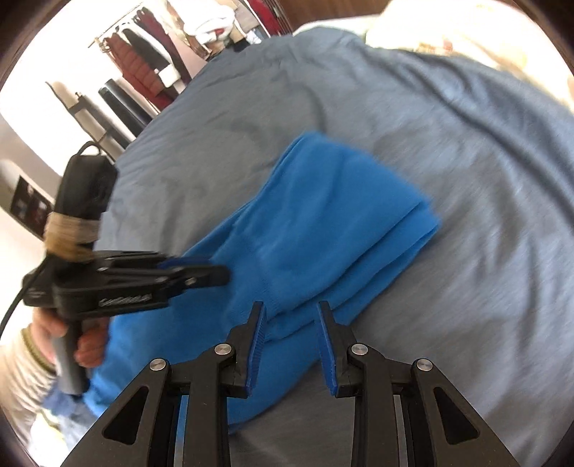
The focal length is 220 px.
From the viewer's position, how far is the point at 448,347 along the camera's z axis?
0.285 ft

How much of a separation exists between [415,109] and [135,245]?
43.6cm

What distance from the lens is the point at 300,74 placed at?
1.064 feet

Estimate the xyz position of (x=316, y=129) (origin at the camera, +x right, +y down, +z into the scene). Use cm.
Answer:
(2.8, -12.9, 22.1)

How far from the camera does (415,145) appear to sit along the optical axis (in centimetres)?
15.8

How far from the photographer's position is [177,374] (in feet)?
0.199

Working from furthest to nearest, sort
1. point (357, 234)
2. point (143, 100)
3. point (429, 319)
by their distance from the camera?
point (143, 100)
point (357, 234)
point (429, 319)

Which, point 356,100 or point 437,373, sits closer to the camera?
point 437,373

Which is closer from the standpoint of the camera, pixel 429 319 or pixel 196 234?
pixel 429 319

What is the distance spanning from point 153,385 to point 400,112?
28.1 centimetres

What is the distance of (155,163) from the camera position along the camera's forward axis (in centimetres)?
45.0

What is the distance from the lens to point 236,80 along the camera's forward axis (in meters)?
0.514

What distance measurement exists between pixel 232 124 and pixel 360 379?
395 millimetres

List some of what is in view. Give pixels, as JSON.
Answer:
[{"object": "folded pants", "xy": [322, 222]}, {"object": "clothes rack", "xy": [144, 53]}]

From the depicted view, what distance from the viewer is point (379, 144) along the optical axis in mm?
176

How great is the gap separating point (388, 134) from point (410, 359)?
18.8cm

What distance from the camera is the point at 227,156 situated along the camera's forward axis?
0.946ft

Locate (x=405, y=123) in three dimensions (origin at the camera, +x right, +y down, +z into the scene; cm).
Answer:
(11.5, -12.2, 17.4)
